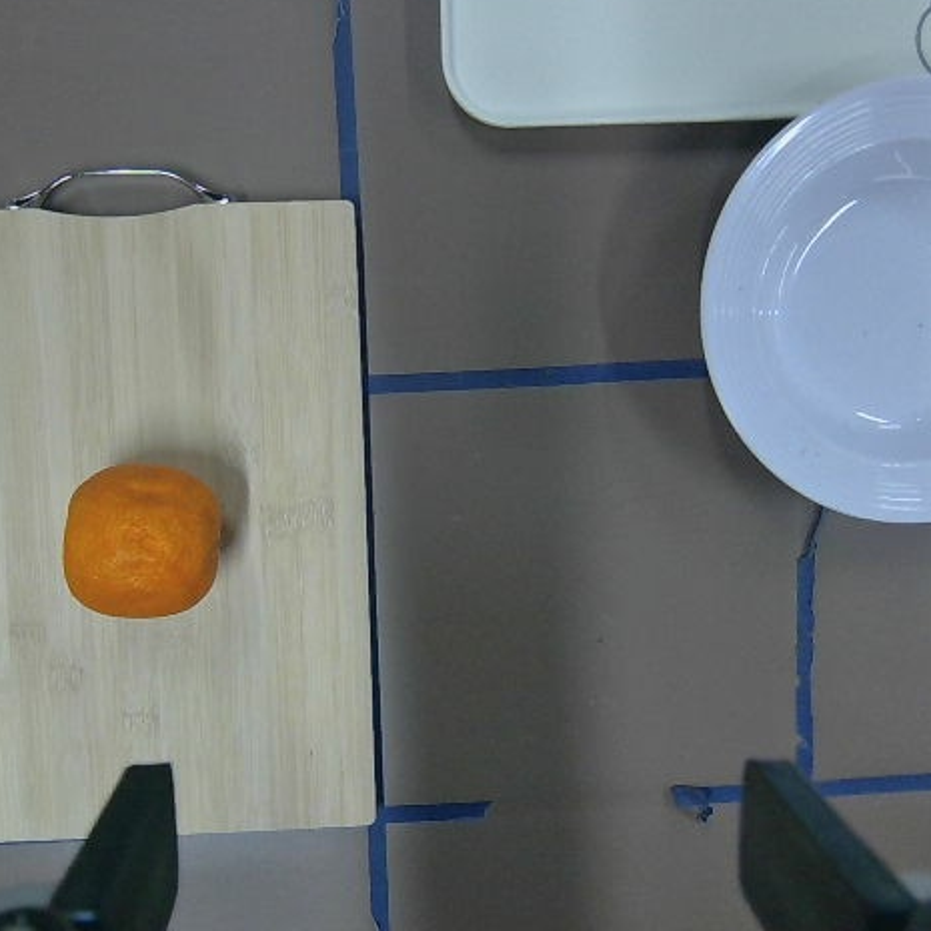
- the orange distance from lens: 16.9 inches
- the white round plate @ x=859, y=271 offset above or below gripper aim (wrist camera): up 4.7 inches
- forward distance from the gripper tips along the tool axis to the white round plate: 13.4 inches
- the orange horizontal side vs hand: left
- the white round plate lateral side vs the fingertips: right
